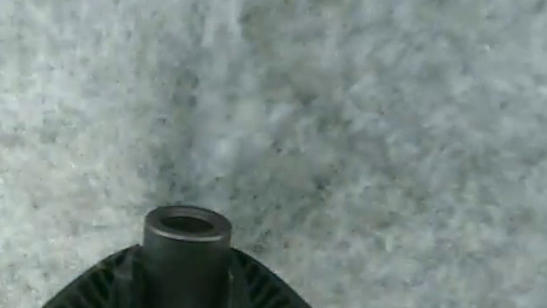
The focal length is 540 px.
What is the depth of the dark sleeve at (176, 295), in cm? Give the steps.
Physical size ≈ 1.9 cm
Edge pixels: (143, 292), (230, 300)
Apparent size = √((230 - 143)² + (300 - 292)²) = 87 px
Depth = focal length × physical size / apparent size = 540 × 1.9 / 87 = 11.8 cm
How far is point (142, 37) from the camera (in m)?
0.13
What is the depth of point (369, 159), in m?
0.13
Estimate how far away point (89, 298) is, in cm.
10.6
